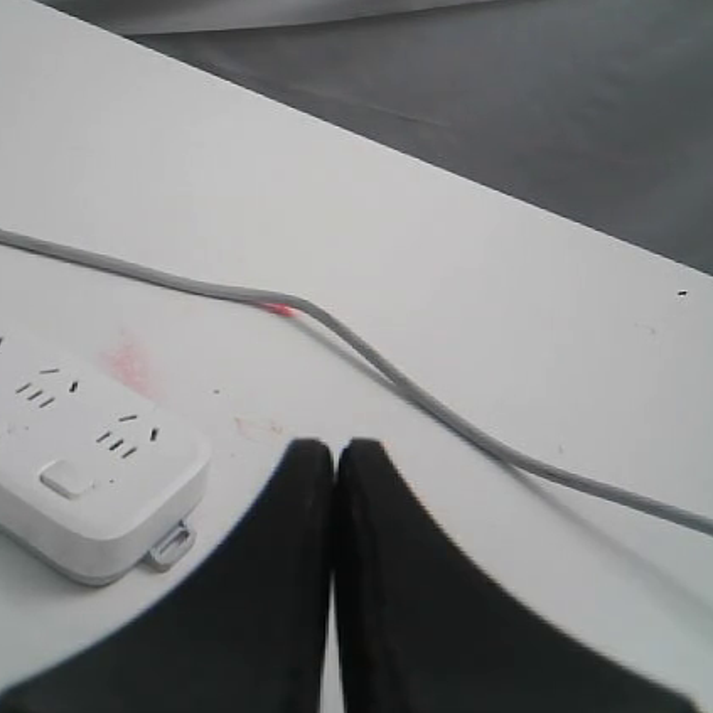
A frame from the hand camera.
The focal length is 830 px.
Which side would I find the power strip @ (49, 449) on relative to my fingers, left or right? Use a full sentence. With respect to the fingers, the power strip @ (49, 449) is located on the left.
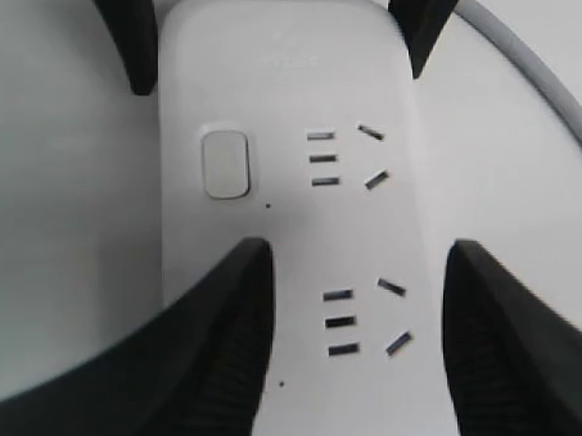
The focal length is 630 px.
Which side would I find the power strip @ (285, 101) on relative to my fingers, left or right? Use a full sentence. With respect to the fingers, the power strip @ (285, 101) is located on the left.
